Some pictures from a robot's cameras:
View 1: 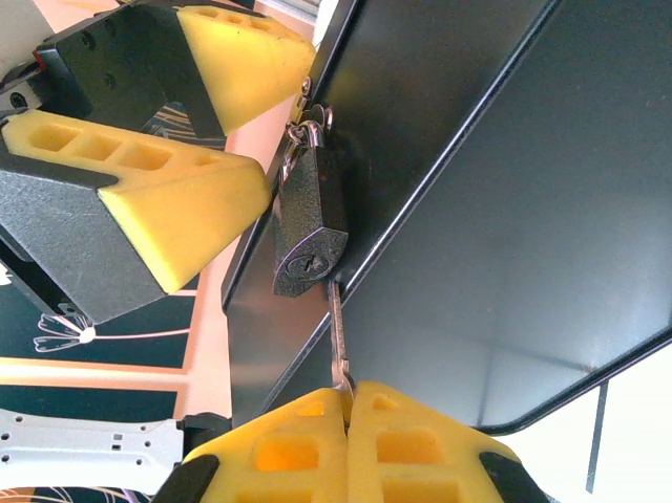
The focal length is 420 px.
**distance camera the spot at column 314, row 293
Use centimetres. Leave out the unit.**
12.5

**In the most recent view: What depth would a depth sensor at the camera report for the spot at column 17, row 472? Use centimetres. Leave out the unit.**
36.4

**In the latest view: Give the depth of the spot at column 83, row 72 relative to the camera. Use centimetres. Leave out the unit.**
14.8

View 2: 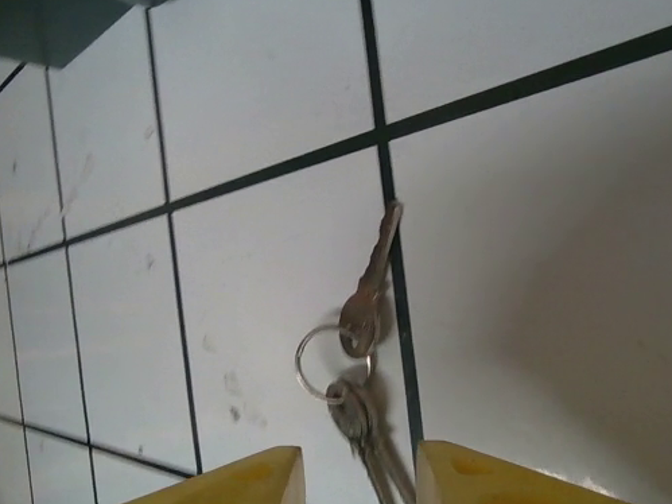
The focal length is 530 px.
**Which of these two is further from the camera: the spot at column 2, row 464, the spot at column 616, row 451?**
spot at column 2, row 464

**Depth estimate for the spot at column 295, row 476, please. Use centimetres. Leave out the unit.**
8.0

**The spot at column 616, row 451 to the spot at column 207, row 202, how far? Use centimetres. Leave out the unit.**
13.7

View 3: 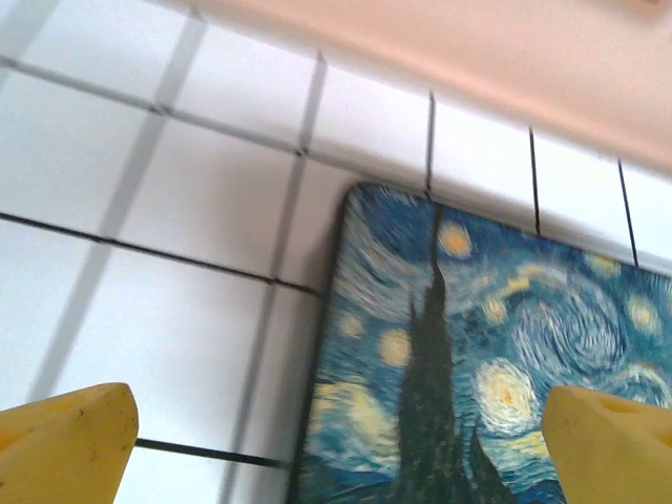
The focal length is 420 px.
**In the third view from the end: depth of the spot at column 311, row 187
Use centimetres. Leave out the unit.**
11.0

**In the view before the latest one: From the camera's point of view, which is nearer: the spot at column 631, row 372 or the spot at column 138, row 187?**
spot at column 631, row 372

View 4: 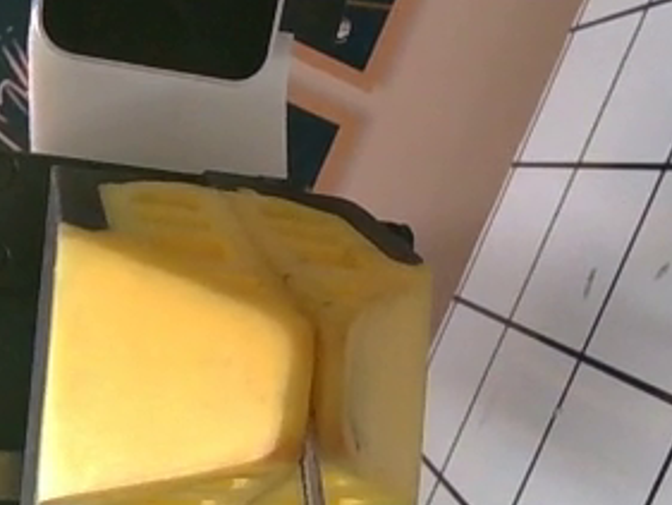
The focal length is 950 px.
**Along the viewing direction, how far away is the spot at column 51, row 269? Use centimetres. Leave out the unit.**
11.7

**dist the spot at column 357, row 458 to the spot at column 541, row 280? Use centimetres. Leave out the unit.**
44.7

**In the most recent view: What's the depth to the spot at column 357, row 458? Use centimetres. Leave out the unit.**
10.3

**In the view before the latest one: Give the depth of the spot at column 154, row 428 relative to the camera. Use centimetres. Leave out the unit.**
21.2

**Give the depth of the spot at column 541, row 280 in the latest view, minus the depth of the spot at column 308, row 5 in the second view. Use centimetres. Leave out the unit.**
39.2

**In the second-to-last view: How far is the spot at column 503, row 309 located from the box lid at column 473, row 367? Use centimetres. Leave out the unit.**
3.4

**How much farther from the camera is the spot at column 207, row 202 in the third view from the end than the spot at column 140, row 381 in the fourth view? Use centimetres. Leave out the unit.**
7.5

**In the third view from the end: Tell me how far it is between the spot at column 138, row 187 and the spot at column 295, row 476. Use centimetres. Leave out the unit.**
16.1

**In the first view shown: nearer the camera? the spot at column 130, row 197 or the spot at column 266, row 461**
spot at column 266, row 461

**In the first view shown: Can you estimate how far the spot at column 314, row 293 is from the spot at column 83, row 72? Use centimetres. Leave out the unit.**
11.7

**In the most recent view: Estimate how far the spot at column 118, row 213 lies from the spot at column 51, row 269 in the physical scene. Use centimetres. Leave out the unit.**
1.1

